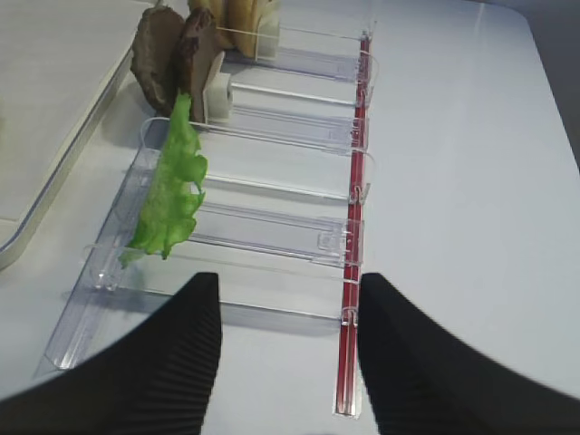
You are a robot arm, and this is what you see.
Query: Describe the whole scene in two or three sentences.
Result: A clear rack with several slots sits on a pale surface, with a ruffled green leaf-like piece and some brown and tan pieces towards its upper left. A narrow red strip runs along the rack's right side. Two dark gripper fingers reach in from the bottom of the view, and part of a light tray shows at the left.
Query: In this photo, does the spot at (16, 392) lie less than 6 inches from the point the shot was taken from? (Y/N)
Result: N
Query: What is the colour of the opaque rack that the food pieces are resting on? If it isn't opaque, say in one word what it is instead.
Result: Transparent
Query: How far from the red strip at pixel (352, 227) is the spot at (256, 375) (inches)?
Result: about 5.3 inches
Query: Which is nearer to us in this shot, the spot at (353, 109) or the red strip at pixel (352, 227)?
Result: the red strip at pixel (352, 227)
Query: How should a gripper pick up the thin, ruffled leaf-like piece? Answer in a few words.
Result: Pinch it gently, without crushing it
